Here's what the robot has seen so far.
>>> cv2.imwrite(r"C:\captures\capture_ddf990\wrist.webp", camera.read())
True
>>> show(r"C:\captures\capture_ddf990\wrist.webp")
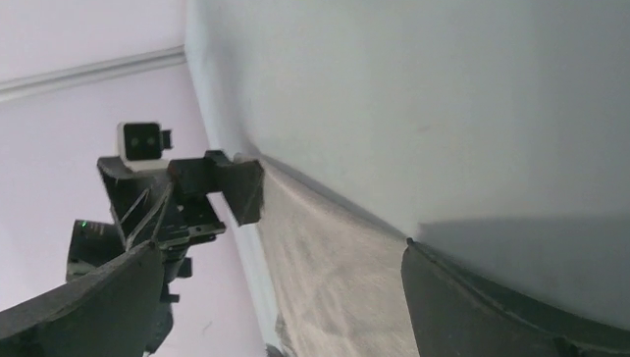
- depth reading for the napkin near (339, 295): 25.0 centimeters
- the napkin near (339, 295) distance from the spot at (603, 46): 20.3 centimeters
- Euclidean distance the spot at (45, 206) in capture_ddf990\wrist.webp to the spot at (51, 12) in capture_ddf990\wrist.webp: 45.3 centimeters
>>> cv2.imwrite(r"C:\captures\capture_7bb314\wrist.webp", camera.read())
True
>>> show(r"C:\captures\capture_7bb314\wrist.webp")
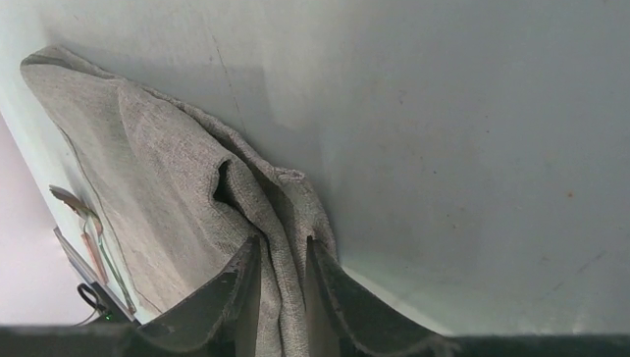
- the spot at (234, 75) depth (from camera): 14.3 centimeters
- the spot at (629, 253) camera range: 7.9 centimeters
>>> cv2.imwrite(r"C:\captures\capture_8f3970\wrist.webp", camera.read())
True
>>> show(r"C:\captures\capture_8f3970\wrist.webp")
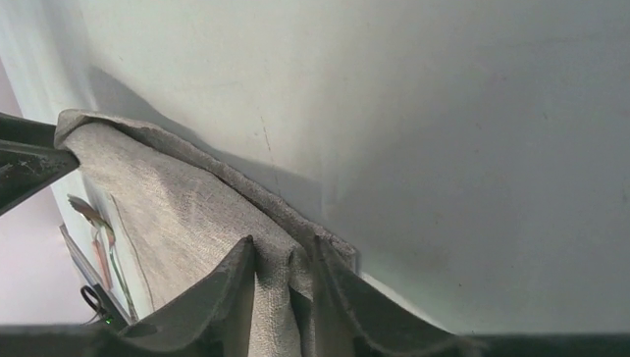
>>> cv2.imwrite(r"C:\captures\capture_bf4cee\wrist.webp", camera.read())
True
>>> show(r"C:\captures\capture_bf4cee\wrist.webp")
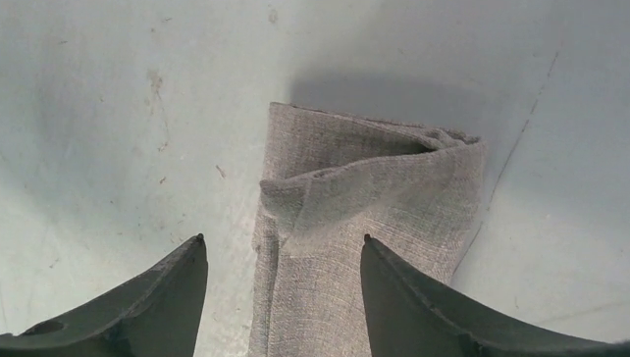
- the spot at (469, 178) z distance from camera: 16.4 centimeters
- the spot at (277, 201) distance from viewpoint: 16.5 centimeters
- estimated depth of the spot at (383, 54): 17.5 centimeters
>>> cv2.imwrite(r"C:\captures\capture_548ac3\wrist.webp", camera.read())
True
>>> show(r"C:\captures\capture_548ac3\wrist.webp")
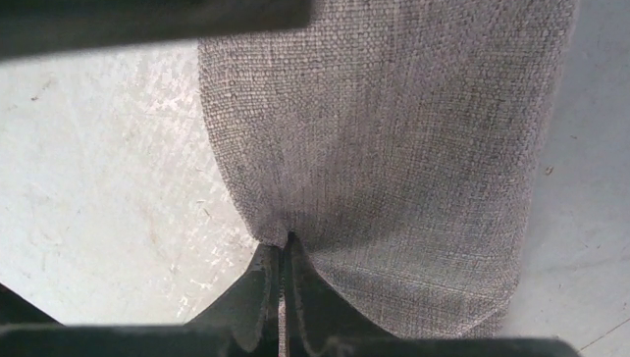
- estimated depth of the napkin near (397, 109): 12.4 centimeters
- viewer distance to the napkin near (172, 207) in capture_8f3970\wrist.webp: 19.3 centimeters
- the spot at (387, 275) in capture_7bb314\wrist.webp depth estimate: 13.1 centimeters
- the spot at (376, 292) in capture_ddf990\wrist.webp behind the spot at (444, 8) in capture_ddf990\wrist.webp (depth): 8.9 centimeters
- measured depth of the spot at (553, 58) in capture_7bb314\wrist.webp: 7.5 centimeters
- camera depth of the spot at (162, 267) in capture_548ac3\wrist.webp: 17.4 centimeters
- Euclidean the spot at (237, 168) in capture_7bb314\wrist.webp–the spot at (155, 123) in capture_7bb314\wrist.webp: 5.1 centimeters
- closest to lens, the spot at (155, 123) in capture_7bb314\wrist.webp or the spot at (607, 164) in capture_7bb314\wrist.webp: The spot at (607, 164) in capture_7bb314\wrist.webp
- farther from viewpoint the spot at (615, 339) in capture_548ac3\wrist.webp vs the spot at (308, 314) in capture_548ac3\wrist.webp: The spot at (615, 339) in capture_548ac3\wrist.webp
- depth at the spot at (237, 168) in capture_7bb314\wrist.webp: 14.9 centimeters
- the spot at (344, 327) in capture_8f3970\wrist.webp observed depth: 7.5 centimeters
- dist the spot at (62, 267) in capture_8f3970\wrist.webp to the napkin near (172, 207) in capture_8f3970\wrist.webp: 80.9 centimeters
